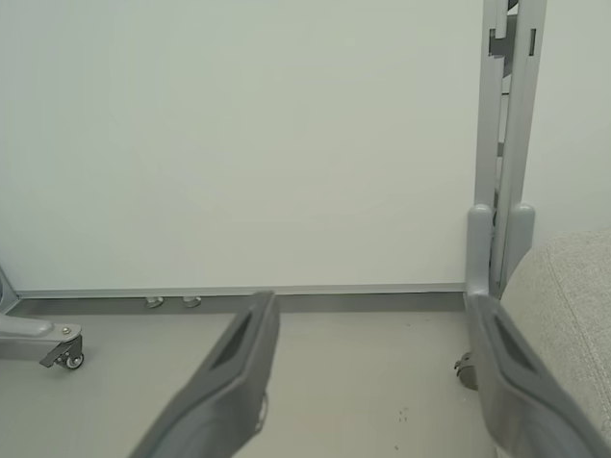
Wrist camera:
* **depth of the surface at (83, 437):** 76cm
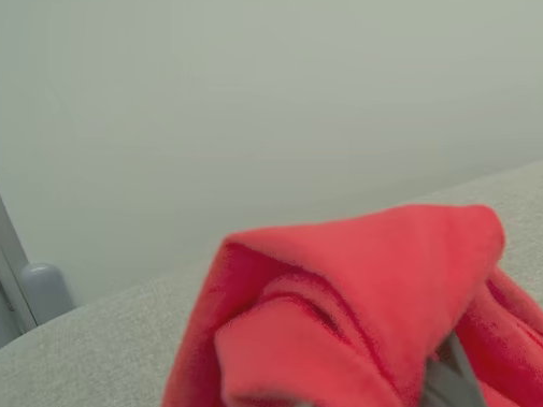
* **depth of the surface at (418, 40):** 71cm
